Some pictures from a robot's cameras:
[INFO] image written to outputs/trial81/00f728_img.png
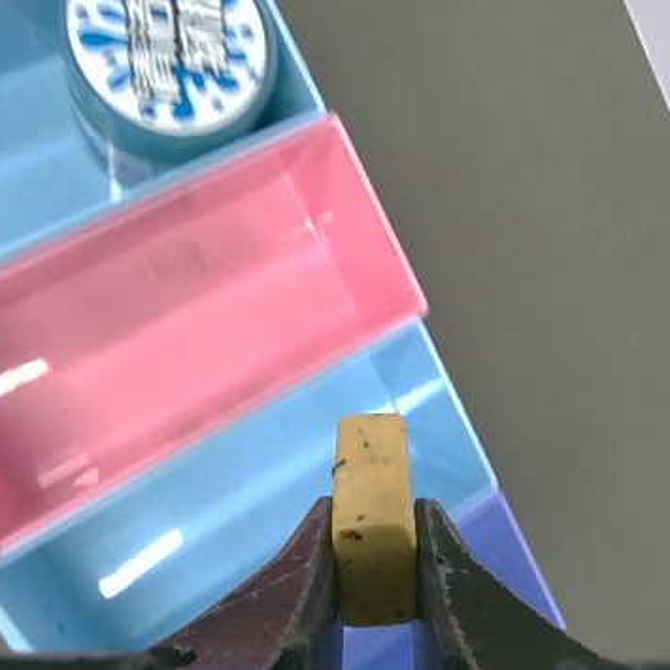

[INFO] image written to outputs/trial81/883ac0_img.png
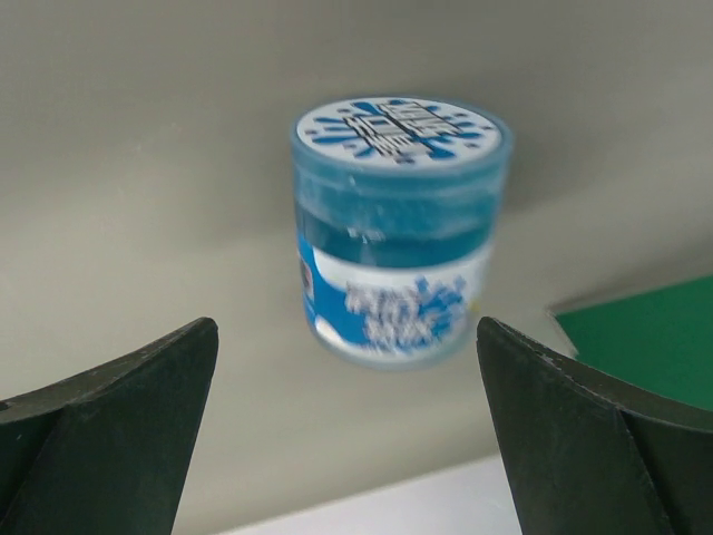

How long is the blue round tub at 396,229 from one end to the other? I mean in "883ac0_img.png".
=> 8.9cm
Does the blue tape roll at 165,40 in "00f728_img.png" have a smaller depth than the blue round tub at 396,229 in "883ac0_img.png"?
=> Nope
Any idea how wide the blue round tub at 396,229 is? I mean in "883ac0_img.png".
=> 5.9cm
